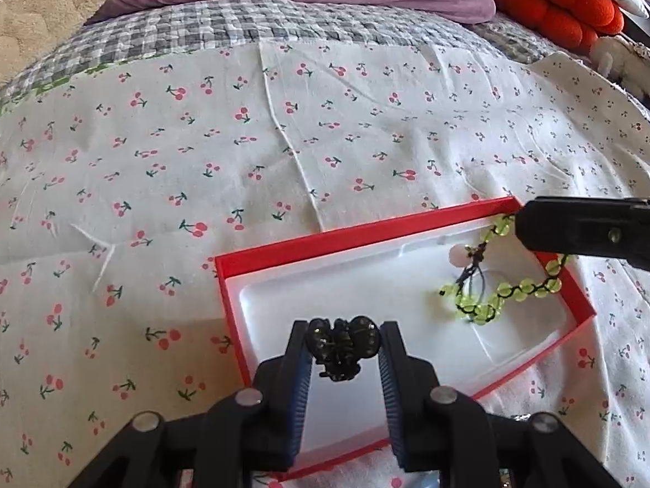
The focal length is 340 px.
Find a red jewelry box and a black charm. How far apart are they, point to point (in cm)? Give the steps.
Red jewelry box: at (235, 264), depth: about 14.1 cm
Black charm: at (337, 347), depth: about 11.5 cm
Gap in the image plane: about 5.2 cm
Depth gap = 14.1 - 11.5 = 2.6 cm
Total distance = sqrt(gap in the image plane^2 + depth gap^2) = sqrt(5.2^2 + 2.6^2) = 5.8 cm
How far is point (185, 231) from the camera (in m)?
0.197
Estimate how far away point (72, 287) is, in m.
0.156
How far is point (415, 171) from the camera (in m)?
0.255
